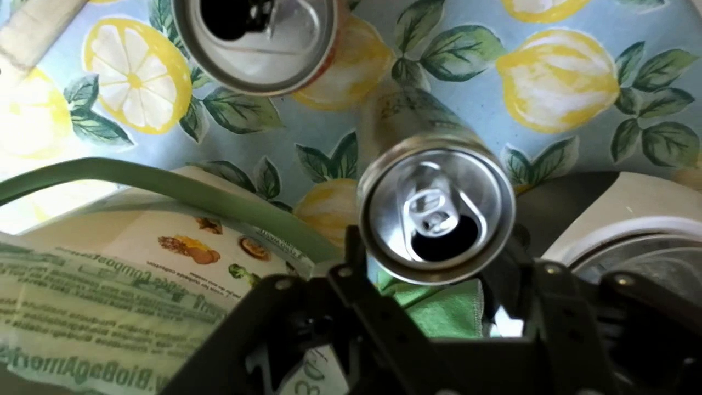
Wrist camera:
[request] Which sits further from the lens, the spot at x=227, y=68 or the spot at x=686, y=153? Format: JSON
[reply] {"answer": "spot at x=686, y=153"}
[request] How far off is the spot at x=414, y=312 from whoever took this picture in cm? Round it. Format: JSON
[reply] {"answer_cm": 33}
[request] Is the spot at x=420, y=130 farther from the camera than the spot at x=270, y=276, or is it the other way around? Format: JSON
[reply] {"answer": "spot at x=420, y=130"}
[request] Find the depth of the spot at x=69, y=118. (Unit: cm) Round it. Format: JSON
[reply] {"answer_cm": 30}
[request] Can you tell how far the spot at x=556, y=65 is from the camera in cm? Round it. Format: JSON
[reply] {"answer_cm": 28}
